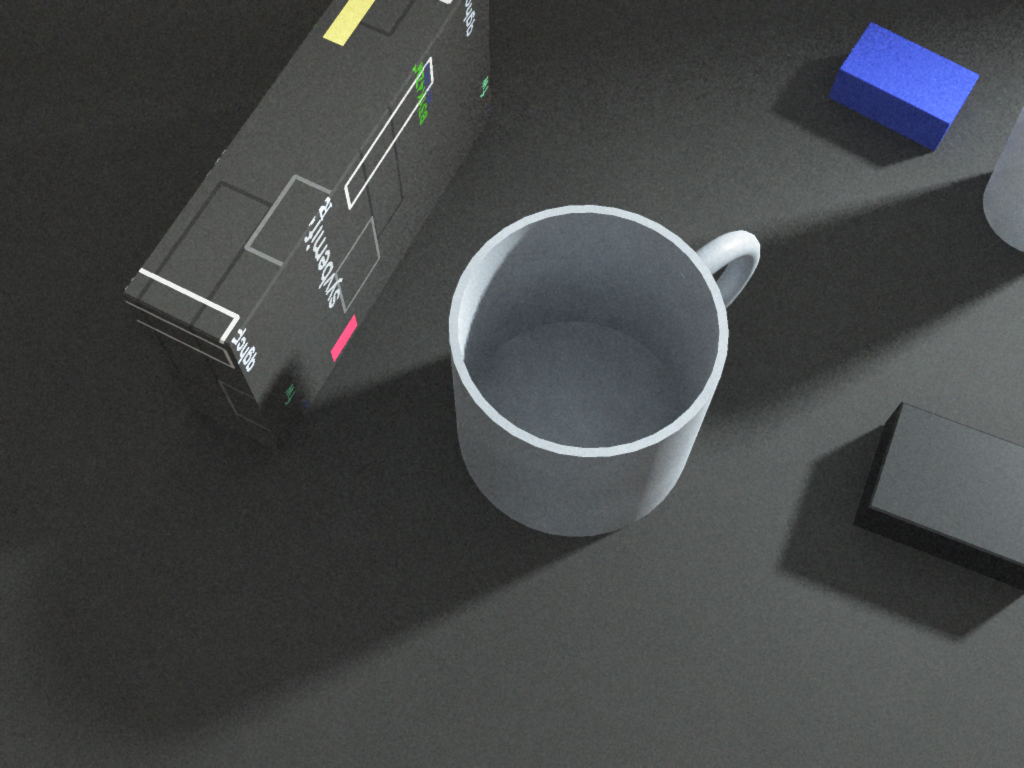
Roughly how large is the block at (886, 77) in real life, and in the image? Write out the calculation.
Physical size ≈ 5.2 cm
Edge pixels: (847, 58), (957, 113)
Size in pixels = √((957 − 847)² + (113 − 58)²) = 123 px
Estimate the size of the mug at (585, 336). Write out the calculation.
Physical size ≈ 12.3 cm
Edge pixels: (524, 524), (627, 212)
Size in pixels = √((627 − 524)² + (524 − 212)²) = 329 px
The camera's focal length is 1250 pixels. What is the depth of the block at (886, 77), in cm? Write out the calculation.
Depth = focal length × physical size / size in pixels = 1250 × 5.2 / 123 = 52.8 cm
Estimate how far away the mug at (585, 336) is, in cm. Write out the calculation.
Depth = focal length × physical size / size in pixels = 1250 × 12.3 / 329 = 46.7 cm
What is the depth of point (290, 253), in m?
0.410
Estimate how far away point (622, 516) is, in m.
0.460
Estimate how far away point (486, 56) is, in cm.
50.6
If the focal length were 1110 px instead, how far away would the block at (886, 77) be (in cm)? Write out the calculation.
Depth = focal length × physical size / size in pixels = 1110 × 5.2 / 123 = 46.9 cm
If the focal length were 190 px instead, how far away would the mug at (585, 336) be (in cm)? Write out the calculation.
Depth = focal length × physical size / size in pixels = 190 × 12.3 / 329 = 7.1 cm
